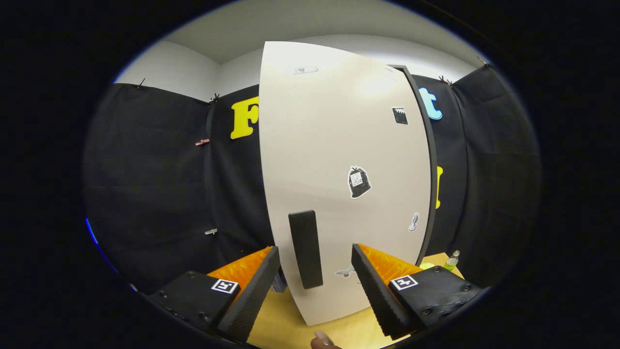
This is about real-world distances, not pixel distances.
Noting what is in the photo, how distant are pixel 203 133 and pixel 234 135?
27.6cm

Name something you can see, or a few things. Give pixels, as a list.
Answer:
- person (321,340)
- small green-capped bottle (451,261)
- tall white shoe cabinet door (339,160)
- light wooden tabletop (349,329)

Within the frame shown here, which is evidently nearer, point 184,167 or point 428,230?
point 428,230

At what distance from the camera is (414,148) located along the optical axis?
274mm

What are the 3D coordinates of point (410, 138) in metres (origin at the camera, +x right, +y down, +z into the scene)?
(0.196, -0.098, 0.271)

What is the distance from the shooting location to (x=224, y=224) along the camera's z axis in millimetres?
880

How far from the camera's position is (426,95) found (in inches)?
25.50

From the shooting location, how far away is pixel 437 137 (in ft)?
2.227

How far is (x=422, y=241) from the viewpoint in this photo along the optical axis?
0.300 m

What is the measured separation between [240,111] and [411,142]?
93.6 centimetres

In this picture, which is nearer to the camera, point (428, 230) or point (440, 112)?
point (428, 230)

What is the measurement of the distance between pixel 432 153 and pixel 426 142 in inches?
1.22

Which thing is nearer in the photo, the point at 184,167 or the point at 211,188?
the point at 184,167

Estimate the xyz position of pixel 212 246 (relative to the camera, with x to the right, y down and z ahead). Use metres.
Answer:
(-0.664, 0.494, 0.804)

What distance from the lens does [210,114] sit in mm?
854

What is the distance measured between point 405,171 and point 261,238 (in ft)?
2.915

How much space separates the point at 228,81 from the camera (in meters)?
0.843

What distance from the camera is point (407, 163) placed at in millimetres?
273
